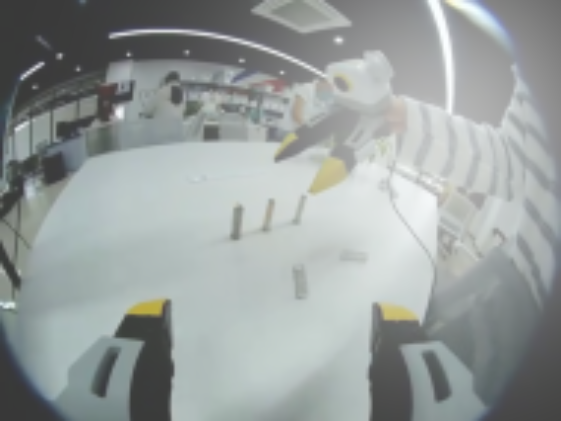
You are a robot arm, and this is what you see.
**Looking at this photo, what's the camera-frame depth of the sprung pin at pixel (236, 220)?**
27.3 cm

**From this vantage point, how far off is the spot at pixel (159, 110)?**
172.2 cm

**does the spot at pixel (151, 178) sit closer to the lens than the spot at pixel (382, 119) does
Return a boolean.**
false

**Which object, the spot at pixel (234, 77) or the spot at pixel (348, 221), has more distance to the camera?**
the spot at pixel (234, 77)

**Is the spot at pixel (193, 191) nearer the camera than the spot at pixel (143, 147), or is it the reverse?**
the spot at pixel (193, 191)

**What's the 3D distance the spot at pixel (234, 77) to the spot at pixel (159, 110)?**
442.2 cm

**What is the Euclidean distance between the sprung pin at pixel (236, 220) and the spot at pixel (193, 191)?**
20.5 cm

